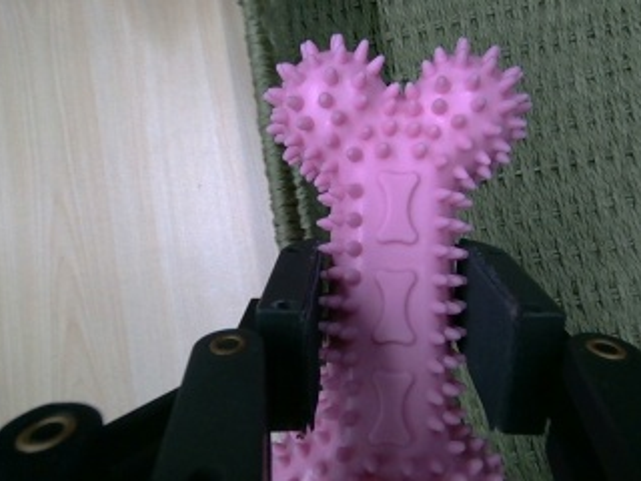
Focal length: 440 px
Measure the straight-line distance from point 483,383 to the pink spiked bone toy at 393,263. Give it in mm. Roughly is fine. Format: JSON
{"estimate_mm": 27}
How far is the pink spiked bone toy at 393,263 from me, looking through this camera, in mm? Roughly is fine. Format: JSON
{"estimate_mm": 77}
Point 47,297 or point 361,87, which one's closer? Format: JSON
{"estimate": "point 361,87"}
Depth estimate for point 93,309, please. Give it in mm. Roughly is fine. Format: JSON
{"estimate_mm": 290}
